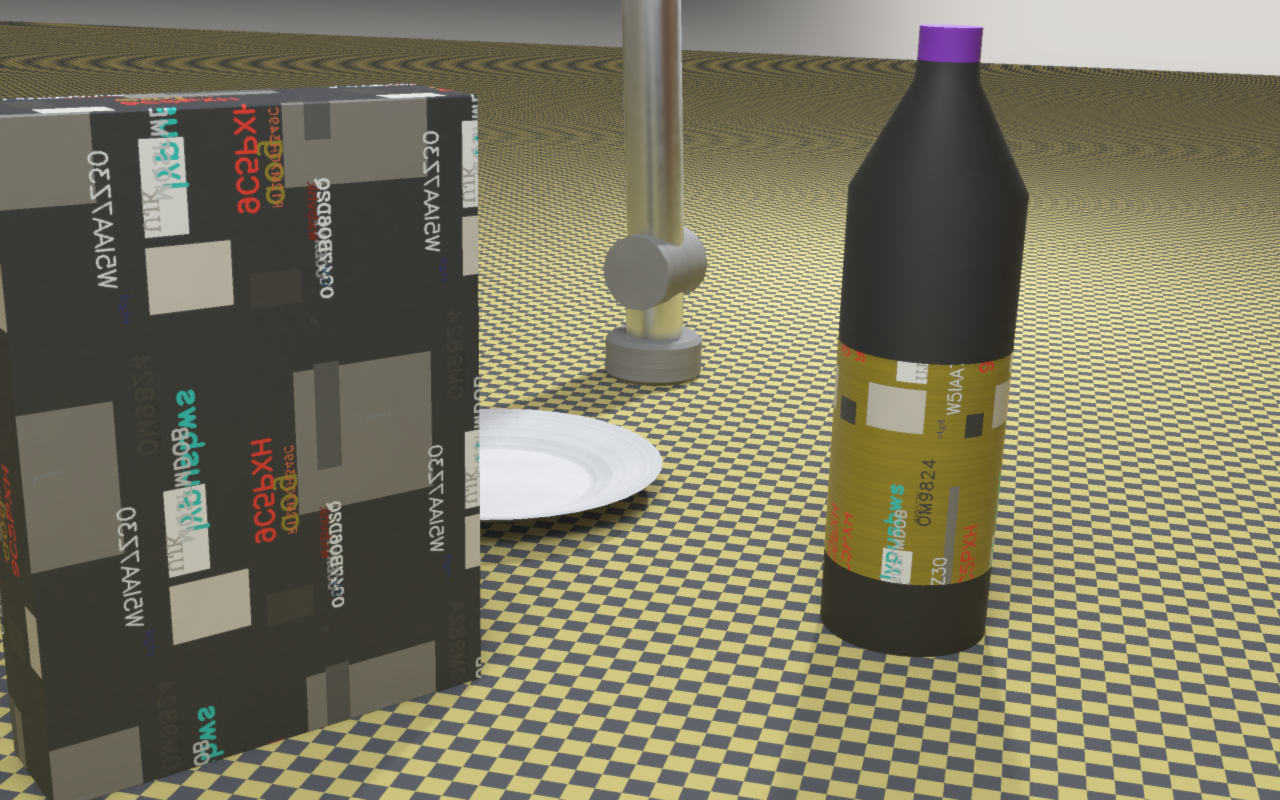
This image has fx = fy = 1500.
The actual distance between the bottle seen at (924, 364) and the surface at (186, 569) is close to 0.35m.
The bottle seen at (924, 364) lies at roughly 0.72m from the camera.
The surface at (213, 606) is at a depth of 0.63m.
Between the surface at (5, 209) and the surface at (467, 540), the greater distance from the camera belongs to the surface at (467, 540).
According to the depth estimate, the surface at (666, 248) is 1.20m from the camera.
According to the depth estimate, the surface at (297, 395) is 0.63m from the camera.
